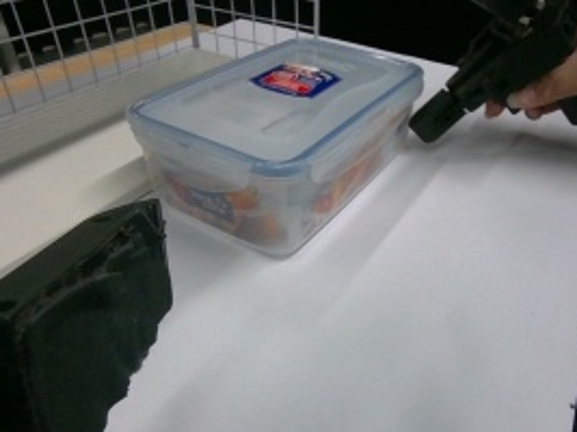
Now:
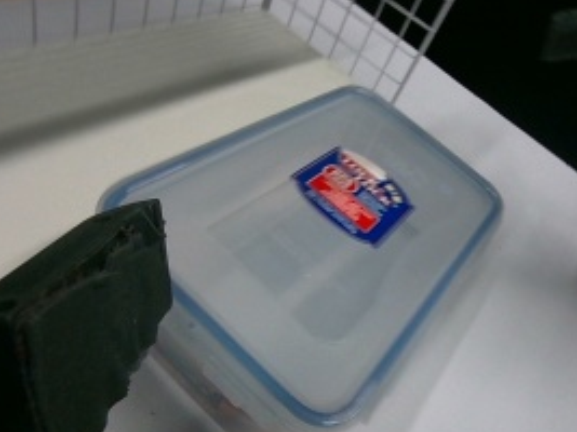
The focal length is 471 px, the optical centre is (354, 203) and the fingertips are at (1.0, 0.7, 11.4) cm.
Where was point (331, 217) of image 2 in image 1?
[279, 91]
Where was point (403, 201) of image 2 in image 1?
[333, 77]
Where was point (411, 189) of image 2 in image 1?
[340, 71]
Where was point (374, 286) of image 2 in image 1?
[314, 113]
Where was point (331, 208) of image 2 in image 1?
[278, 87]
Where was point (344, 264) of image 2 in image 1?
[290, 108]
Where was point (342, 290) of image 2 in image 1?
[290, 118]
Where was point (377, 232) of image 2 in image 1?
[313, 92]
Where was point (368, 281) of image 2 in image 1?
[309, 112]
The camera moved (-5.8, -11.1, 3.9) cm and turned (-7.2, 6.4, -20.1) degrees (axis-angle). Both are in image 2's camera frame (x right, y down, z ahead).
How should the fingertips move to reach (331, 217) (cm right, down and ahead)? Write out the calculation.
Match in image 1: (279, 91)
Lens distortion: small
Corrected for the turn = (279, 91) rotated by (7.2, -6.4, 20.1) degrees = (278, -6)
Disparity in y = -6 - 217 = -223 px
Pixels from centre = -6 - 203 = -209 px
Depth = (focal length * move down - pixels from centre * move ahead) / disparity = (471 * (-11.1) - (-209) * 3.9) / (-223) = (-5228.1 - (-815.1)) / (-223) = -4413 / (-223) = 19.8 cm
Right of the camera = (x - centre x) * depth / focal length = (331 - 354) * 19.8 / 471 = -1.0 cm
Down from the camera = (y - centre y) * depth / focal length = (217 - 203) * 19.8 / 471 = 0.6 cm
From the fingertips = (right, down, depth) - fingertips = (-1.0, 0.6, 19.8) - (1.0, 0.7, 11.4) = (-2.0, -0.1, 8.4) cm
Between the fingers? no
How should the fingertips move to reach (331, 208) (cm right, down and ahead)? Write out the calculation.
Match in image 1: (278, 87)
Lens distortion: small
Corrected for the turn = (278, 87) rotated by (7.2, -6.4, 20.1) degrees = (278, -10)
Disparity in y = -10 - 208 = -218 px
Pixels from centre = -10 - 203 = -213 px
Depth = (focal length * move down - pixels from centre * move ahead) / disparity = (471 * (-11.1) - (-213) * 3.9) / (-218) = (-5228.1 - (-830.7)) / (-218) = -4397.4 / (-218) = 20.2 cm
Right of the camera = (x - centre x) * depth / focal length = (331 - 354) * 20.2 / 471 = -1.0 cm
Down from the camera = (y - centre y) * depth / focal length = (208 - 203) * 20.2 / 471 = 0.2 cm
From the fingertips = (right, down, depth) - fingertips = (-1.0, 0.2, 20.2) - (1.0, 0.7, 11.4) = (-2.0, -0.5, 8.8) cm
Between the fingers? no
